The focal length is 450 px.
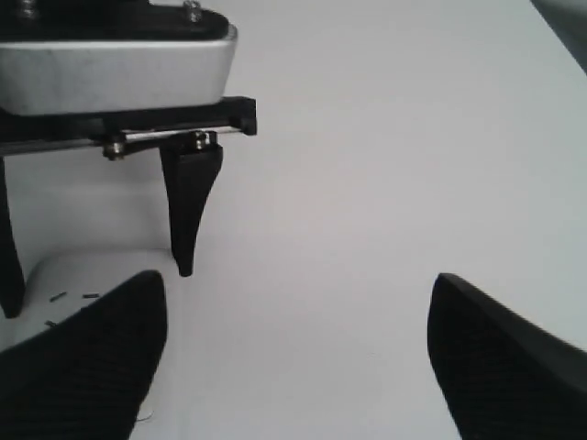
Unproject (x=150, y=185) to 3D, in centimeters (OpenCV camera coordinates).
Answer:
(-9.0, -1.0, 28.8)

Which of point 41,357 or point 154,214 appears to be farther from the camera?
point 154,214

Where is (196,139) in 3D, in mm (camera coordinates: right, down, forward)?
(-46, -29, 215)

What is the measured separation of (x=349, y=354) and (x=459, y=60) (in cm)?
30.3

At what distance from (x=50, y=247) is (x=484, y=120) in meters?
0.33

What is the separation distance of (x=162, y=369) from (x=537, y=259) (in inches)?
11.10

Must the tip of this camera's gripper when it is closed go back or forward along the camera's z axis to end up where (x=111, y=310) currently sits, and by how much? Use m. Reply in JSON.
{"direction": "back", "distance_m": 0.028}

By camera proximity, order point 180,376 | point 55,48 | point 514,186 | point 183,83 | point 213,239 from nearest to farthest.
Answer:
point 55,48 < point 183,83 < point 180,376 < point 213,239 < point 514,186

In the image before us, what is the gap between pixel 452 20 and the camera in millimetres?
460

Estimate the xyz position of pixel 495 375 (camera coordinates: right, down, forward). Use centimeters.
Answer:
(3.4, 2.9, 7.6)

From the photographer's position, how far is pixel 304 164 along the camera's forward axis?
1.048 ft

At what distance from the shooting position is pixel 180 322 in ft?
0.38

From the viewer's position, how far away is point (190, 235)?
0.23m

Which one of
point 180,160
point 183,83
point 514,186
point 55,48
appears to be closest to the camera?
point 55,48

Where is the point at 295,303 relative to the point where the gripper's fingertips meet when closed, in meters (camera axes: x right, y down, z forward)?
(0.000, 0.025, 0.140)

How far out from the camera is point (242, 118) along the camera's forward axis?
0.757ft

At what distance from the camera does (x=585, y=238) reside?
32.6 centimetres

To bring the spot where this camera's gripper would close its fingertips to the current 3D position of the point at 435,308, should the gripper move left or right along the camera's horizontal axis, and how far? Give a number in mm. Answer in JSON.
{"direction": "right", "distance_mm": 31}

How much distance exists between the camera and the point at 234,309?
0.25 m

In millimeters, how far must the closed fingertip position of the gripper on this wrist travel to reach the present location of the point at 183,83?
82

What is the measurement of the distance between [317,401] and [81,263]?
0.452ft

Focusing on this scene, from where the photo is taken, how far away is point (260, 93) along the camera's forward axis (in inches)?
13.84

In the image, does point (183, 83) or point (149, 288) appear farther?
point (183, 83)

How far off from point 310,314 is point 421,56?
276 mm

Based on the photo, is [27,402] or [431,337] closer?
[27,402]

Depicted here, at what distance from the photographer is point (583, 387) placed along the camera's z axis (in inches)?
2.58

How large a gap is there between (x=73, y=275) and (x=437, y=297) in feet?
0.60
